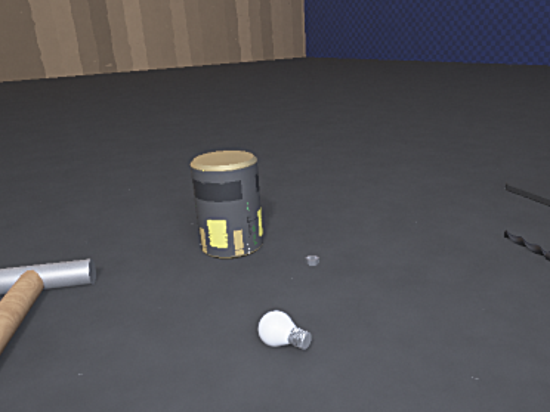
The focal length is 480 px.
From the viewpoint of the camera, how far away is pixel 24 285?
1.547 ft

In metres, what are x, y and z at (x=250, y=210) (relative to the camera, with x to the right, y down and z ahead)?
(-0.026, 0.005, 0.537)

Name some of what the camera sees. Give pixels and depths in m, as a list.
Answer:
- can (228, 203): 0.522 m
- bulb (281, 331): 0.377 m

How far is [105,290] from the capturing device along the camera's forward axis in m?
0.50

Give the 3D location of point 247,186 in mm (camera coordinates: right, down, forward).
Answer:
(-28, -21, 526)

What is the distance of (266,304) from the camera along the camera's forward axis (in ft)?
1.49

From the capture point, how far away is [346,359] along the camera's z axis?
37.0 cm

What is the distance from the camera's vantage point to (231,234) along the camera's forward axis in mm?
534

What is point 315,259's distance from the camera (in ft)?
1.70

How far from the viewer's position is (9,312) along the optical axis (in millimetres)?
431

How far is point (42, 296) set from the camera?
1.642ft
